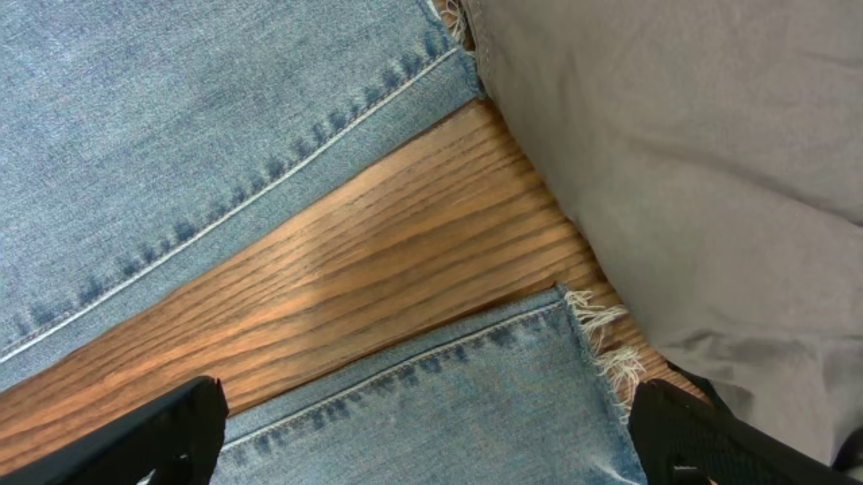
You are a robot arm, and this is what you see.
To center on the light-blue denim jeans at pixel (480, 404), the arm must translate right.
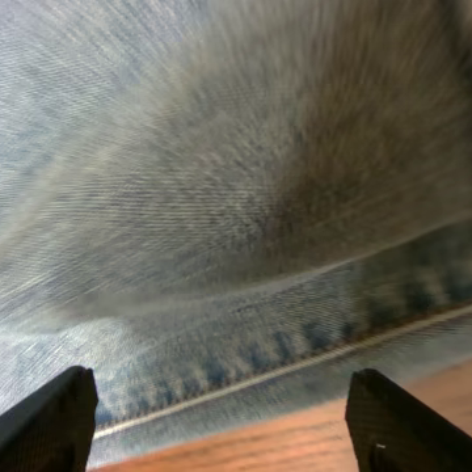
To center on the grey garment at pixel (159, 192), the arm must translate left.
